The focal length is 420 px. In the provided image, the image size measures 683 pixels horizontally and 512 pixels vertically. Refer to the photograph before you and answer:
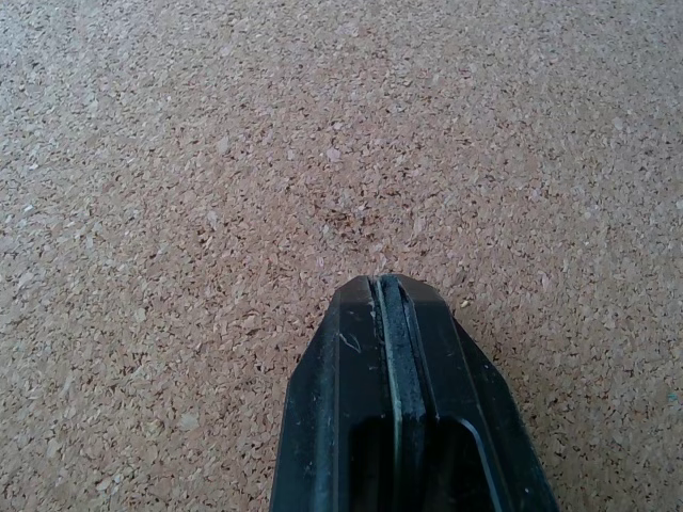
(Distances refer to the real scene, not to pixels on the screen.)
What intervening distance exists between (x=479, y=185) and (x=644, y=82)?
7.1 centimetres

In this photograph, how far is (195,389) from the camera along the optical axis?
0.099 m

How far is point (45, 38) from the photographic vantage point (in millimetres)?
143

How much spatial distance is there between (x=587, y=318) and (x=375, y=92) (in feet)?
0.295

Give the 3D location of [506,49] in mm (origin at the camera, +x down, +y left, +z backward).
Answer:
(-71, -56, -141)

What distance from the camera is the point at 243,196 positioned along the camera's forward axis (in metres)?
0.119

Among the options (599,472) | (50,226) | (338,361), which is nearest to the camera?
(338,361)

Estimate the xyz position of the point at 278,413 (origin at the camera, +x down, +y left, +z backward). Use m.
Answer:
(0.036, 0.014, -0.097)

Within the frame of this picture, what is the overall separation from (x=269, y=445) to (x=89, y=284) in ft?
0.207

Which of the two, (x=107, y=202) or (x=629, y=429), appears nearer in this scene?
(x=629, y=429)

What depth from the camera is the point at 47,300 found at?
4.24 inches

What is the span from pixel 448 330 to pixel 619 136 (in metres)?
0.100

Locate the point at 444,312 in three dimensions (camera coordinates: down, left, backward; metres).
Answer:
(0.010, -0.019, -0.078)

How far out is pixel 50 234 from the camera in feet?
0.377

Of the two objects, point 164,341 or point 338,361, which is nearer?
point 338,361

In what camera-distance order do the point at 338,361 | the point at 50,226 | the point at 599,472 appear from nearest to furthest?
the point at 338,361 < the point at 599,472 < the point at 50,226

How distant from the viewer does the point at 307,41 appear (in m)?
0.142

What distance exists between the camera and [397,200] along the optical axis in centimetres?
11.8

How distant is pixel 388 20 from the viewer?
14.6 cm

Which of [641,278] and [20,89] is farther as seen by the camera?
[20,89]

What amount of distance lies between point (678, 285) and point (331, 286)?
0.091 meters

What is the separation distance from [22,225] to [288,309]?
0.260 feet

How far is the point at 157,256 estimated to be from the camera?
0.112 m
